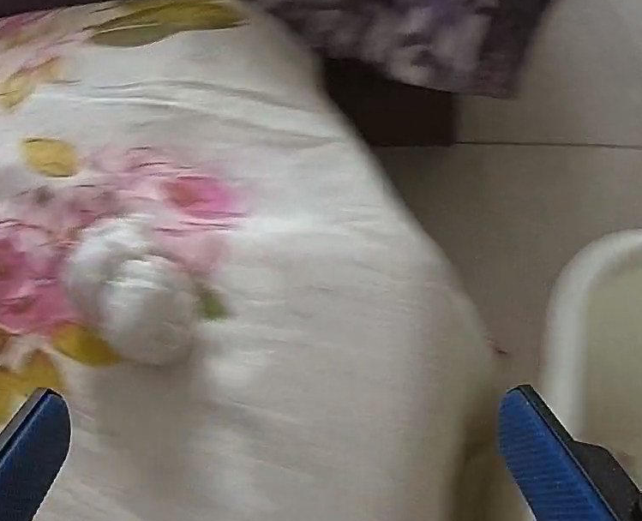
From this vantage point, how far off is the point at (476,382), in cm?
19.4 cm
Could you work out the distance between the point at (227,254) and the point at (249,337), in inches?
1.5 in
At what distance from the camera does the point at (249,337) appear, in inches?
7.3 in
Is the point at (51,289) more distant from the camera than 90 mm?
yes
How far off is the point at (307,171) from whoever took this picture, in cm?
24.4 cm
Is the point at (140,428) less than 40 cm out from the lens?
yes
